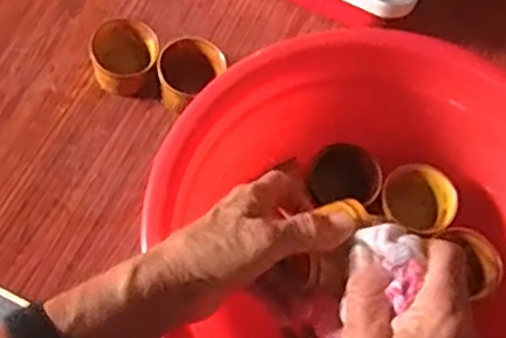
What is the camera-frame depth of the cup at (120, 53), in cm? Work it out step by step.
Opposite edges: (123, 17), (123, 96)
Physical size parallel to the image plane ≈ 6.3 cm
Size in the image = 96 - 17 = 79 px
Focal length ≈ 690 px
Depth = focal length · physical size / size in the image = 690 · 6.3 / 79 = 55.0 cm
